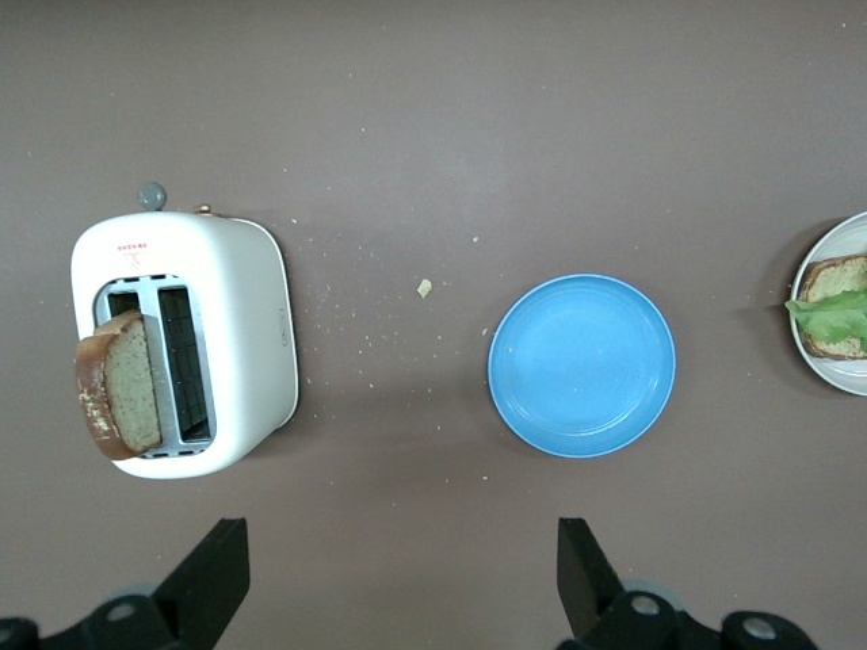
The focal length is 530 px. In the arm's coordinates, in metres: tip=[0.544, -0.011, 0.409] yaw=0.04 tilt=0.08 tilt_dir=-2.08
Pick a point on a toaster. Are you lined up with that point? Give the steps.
Toaster: at (239, 339)
Spot straight below the gripper: (443, 329)
Offset right in the picture ≈ -0.164 m
Offset up in the picture ≈ 0.018 m
Picture right, in the arm's axes = (cos(yaw), sin(yaw)) = (cos(0.04), sin(0.04)) = (0.999, 0.040)
Picture up, in the arm's axes = (-sin(yaw), cos(yaw)) = (-0.040, 0.999)
Move = offset right · picture right + offset up · picture up = -0.164 · (0.999, 0.040) + 0.018 · (-0.040, 0.999) = (-0.165, 0.011) m
Goal = tip + move = (0.544, -0.011) + (-0.165, 0.011) = (0.379, 0.000) m
Length of the move = √((-0.165)² + 0.011²) = 0.165 m
Lined up (within 0.02 m)? 0.165 ≥ 0.02, so no
